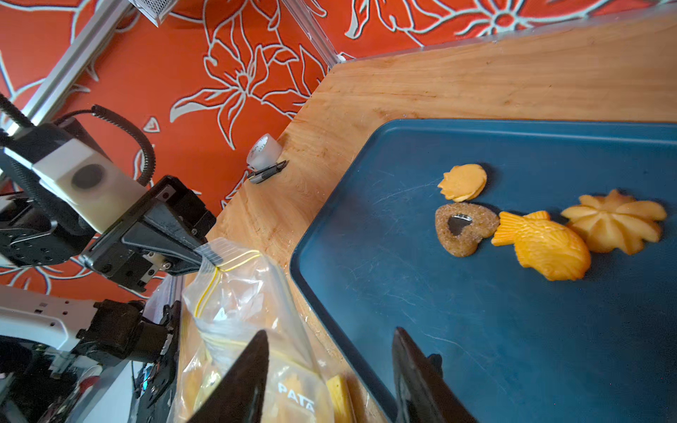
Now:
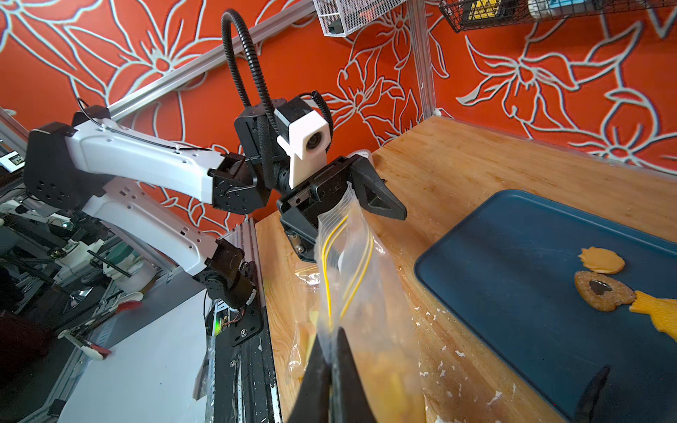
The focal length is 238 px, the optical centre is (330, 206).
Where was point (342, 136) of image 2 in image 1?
[245, 128]
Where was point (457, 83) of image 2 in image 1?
[337, 15]
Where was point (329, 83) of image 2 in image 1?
[199, 78]
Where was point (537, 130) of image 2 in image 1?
[422, 34]
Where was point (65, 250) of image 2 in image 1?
hidden
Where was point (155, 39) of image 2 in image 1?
out of view
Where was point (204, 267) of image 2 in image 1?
[77, 341]
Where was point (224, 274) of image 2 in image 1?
[107, 340]
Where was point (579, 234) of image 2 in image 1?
[451, 151]
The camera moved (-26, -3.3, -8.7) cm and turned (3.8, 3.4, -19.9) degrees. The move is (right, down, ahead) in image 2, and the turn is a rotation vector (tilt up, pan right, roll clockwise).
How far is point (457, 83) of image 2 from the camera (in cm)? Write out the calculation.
Same point in image 1: (337, 15)
Lens distortion: small, but non-square pixels can throw off triangulation
Depth ≈ 71.5 cm
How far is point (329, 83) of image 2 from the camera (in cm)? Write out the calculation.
Same point in image 1: (199, 78)
Lens distortion: small, but non-square pixels can throw off triangulation
Depth ≈ 71.3 cm
